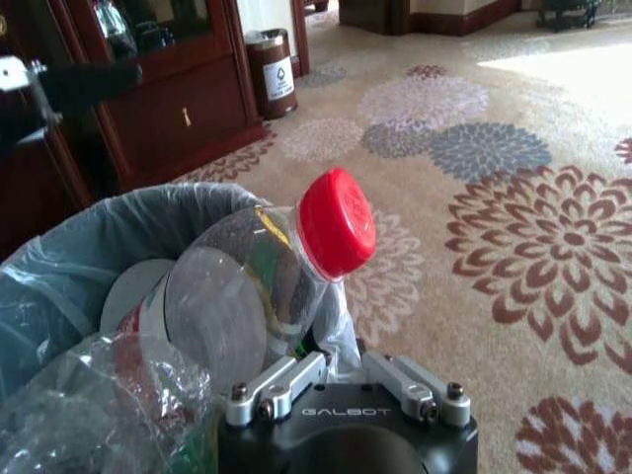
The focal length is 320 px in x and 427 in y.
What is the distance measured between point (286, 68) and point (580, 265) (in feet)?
4.09

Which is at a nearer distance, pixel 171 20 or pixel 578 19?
pixel 171 20

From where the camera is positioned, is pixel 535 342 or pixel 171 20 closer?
pixel 535 342

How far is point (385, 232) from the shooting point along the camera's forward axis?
2.819 feet

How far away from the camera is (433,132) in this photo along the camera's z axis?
120.6 centimetres

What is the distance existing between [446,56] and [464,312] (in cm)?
151.9

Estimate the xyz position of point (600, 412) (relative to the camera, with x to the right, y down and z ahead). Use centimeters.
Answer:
(43.5, 19.7, 49.3)

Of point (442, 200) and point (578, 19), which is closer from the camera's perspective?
point (442, 200)

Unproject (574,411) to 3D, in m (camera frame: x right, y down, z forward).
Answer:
(0.400, 0.199, 0.500)

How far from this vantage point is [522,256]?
0.73 metres

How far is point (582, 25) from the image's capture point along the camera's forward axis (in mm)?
1816

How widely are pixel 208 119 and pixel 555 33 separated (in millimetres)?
1931

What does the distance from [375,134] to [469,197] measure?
472 millimetres

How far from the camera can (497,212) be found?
0.84 metres

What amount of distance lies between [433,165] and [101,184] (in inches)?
45.44

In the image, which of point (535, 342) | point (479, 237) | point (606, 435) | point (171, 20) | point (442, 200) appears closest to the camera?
point (606, 435)

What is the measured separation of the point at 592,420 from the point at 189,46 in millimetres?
1344

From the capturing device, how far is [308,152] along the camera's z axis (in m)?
1.25

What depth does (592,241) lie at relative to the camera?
728 mm

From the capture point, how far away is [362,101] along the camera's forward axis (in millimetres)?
1540

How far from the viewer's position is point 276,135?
1.41 meters

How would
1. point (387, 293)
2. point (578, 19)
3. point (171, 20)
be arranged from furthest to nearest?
point (578, 19) → point (171, 20) → point (387, 293)

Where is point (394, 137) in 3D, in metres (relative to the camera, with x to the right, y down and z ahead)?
(0.288, -0.299, 1.229)
